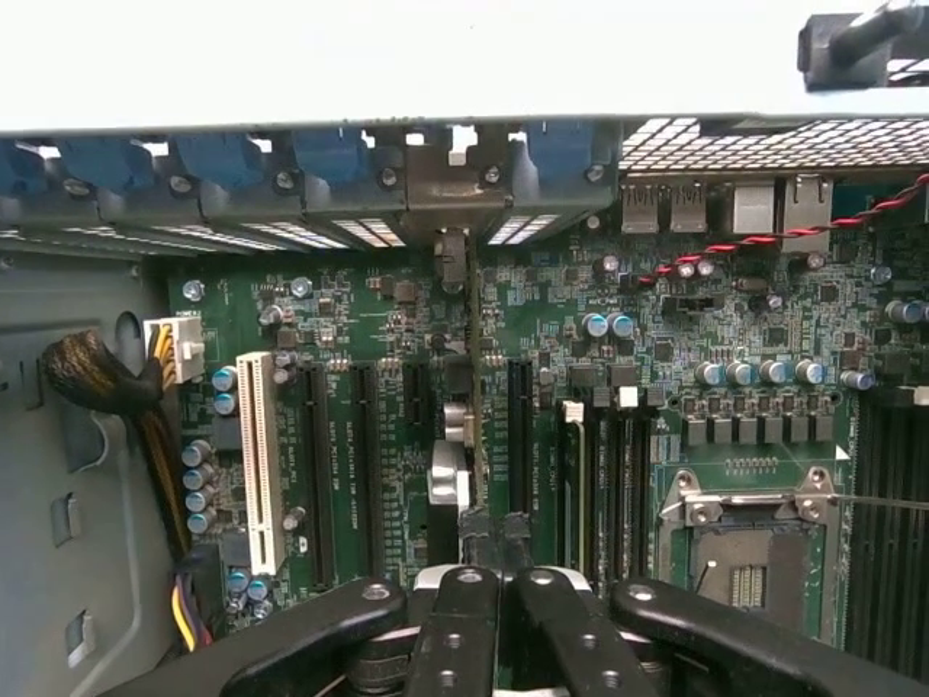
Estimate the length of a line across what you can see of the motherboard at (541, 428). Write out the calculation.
Actual size ≈ 27.5 cm
Opposite edges: (182, 428), (857, 428)
Apparent size = 857 - 182 = 675 px
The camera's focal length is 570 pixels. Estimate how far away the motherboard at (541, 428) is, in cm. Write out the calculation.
Distance from the camera = focal length × actual size / apparent size = 570 × 27.5 / 675 = 23.2 cm
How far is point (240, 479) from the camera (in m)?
0.23
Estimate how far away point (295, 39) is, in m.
0.07
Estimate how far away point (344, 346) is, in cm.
22.5
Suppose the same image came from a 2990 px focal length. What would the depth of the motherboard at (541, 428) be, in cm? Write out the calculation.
Distance from the camera = focal length × actual size / apparent size = 2990 × 27.5 / 675 = 121.8 cm
